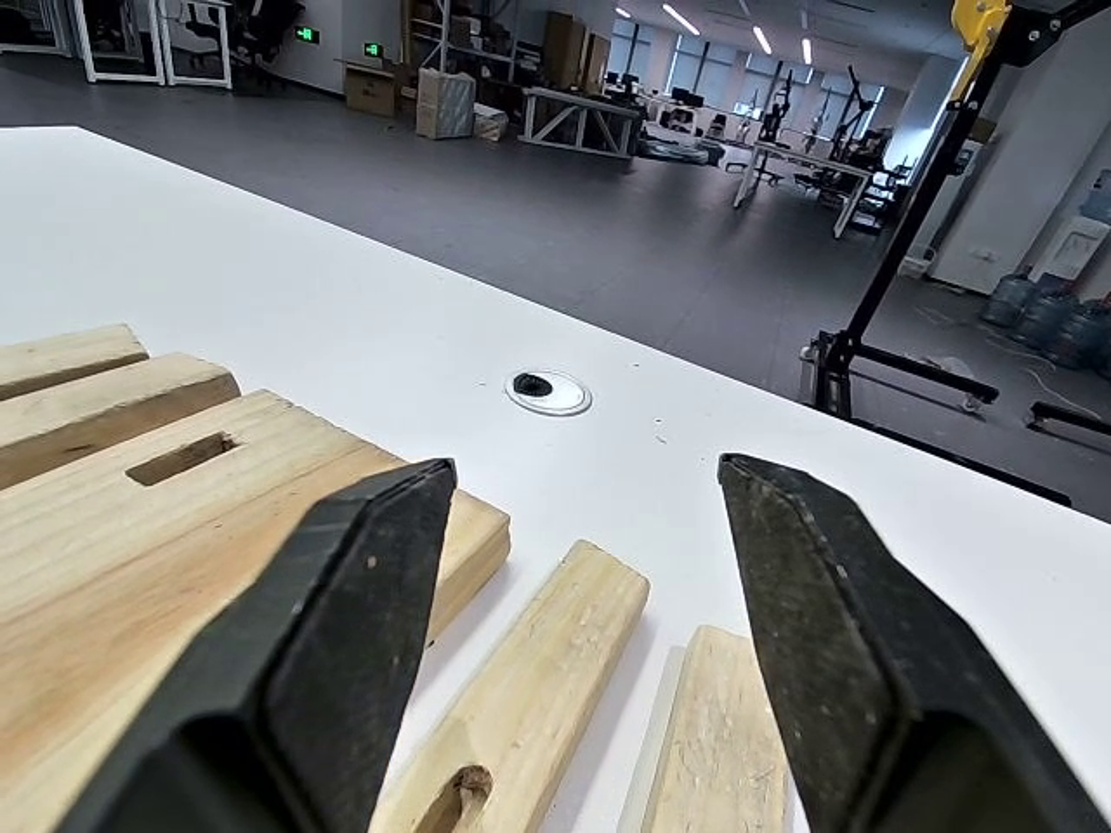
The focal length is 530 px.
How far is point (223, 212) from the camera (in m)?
0.504
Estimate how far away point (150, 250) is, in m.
0.411
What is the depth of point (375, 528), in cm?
7.1
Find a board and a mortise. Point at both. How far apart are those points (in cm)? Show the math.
Board: pixel (488, 771), depth ≈ 14.3 cm
Mortise: pixel (205, 450), depth ≈ 21.5 cm
Gap in the image plane ≈ 15.3 cm
Depth gap = 21.5 - 14.3 = 7.2 cm
Total distance = √(gap in the image plane² + depth gap²) = √(15.3² + 7.2²) = 16.9 cm
